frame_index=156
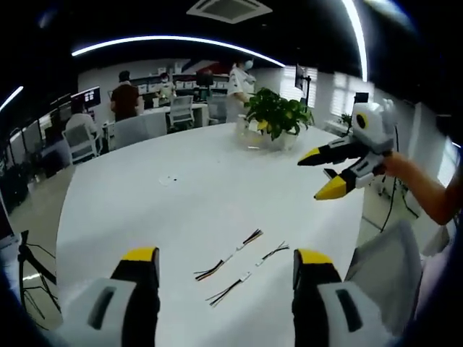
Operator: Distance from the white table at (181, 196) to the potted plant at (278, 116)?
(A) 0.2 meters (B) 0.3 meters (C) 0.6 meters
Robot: C
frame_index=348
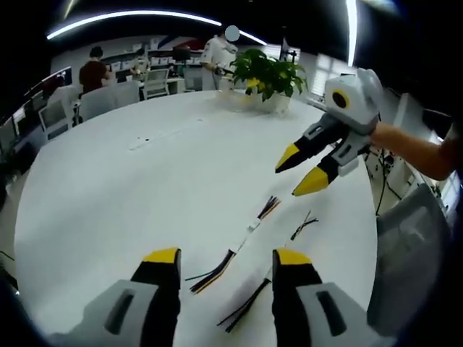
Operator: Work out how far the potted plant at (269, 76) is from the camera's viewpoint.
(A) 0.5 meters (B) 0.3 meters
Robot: A
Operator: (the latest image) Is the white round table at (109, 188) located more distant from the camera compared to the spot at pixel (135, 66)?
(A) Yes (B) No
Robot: B
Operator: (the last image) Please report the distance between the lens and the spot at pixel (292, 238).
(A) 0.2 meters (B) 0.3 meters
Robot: A
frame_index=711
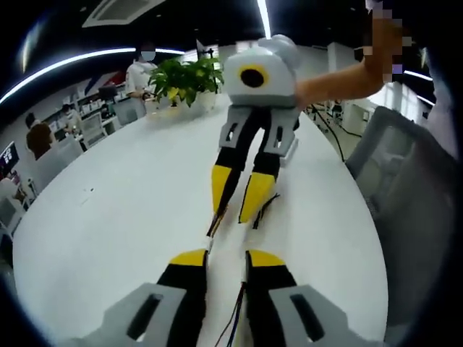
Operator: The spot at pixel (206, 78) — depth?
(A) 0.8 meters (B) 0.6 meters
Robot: B
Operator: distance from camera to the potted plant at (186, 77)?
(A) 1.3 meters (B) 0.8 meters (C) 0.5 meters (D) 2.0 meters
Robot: C
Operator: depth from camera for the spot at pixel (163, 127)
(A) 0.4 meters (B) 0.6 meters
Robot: B
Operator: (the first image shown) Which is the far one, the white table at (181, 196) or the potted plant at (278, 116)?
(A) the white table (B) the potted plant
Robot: B
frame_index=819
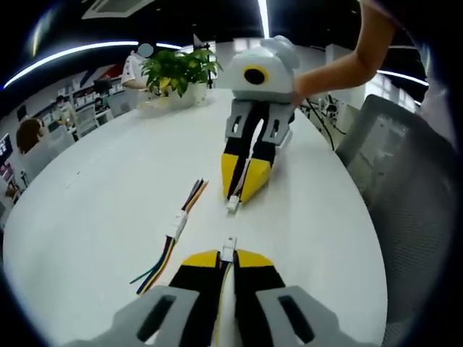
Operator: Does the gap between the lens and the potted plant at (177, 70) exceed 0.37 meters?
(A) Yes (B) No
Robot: A
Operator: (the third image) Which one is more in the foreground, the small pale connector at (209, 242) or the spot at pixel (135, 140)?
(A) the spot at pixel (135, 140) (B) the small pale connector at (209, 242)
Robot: B
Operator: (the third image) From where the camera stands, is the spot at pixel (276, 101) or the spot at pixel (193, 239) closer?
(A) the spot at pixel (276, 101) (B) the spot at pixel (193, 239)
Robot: A
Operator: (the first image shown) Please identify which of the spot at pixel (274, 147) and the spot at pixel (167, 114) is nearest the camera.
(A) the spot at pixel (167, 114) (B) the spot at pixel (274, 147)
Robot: B
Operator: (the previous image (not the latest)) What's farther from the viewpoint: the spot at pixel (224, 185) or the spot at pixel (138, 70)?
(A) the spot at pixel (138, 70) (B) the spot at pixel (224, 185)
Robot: A
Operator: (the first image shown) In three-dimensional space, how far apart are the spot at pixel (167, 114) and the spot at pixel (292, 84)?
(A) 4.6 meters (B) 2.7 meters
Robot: A
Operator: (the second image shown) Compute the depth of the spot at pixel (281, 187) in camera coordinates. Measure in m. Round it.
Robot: 0.3 meters
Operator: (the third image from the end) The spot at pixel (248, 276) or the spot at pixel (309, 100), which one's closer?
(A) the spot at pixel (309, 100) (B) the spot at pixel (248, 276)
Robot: B
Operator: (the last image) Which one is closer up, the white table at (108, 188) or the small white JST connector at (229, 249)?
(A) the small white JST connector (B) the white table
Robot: A
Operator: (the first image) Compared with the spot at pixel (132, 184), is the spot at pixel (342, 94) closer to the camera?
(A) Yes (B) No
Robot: B
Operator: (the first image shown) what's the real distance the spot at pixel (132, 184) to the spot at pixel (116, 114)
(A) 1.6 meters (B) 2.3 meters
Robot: B
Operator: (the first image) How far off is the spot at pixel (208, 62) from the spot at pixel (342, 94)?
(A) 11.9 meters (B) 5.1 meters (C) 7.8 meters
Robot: B
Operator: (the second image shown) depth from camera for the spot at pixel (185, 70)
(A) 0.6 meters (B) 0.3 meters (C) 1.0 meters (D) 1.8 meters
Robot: D
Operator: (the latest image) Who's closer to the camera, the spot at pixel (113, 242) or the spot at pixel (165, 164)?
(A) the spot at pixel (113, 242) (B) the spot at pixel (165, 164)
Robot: A
